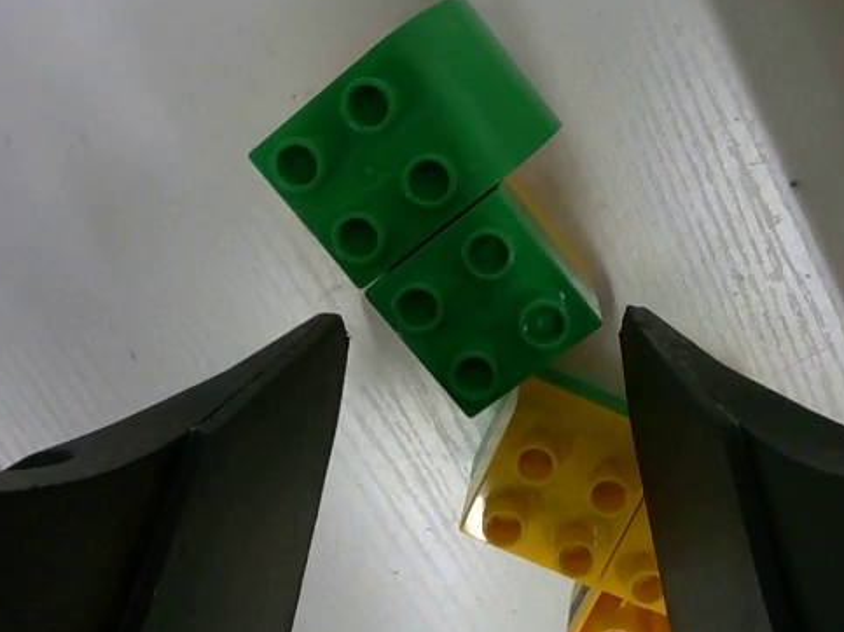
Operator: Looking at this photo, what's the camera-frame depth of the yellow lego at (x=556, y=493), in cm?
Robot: 14.1 centimetres.
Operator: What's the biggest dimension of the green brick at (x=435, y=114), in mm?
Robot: 49 millimetres.
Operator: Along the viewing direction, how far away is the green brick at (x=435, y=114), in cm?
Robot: 11.7 centimetres.
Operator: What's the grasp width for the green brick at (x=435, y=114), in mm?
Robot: 30 millimetres.
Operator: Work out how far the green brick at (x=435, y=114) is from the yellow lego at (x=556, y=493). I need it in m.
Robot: 0.080 metres.
